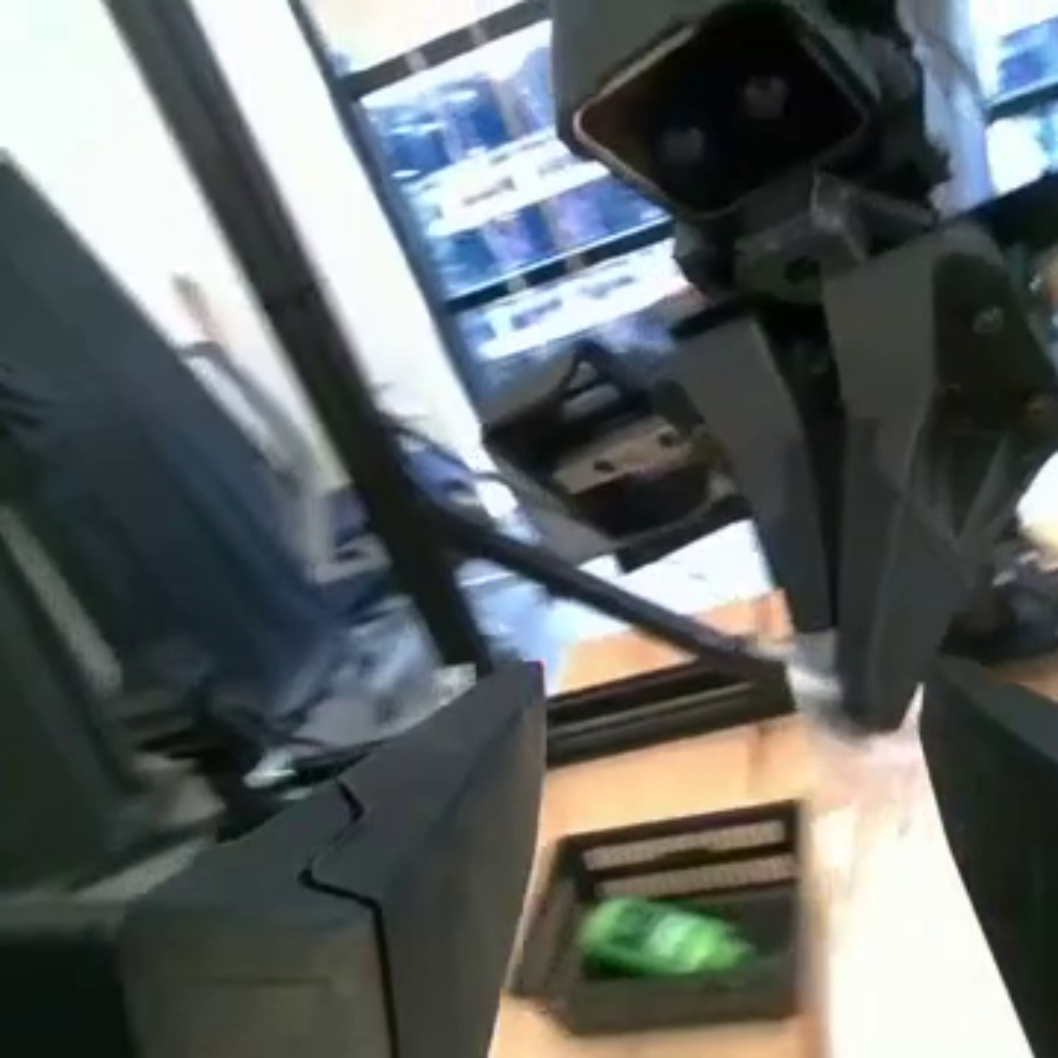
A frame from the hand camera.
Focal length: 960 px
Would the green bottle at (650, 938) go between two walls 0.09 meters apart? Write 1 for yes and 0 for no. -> 1
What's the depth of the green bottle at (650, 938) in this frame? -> 514 millimeters
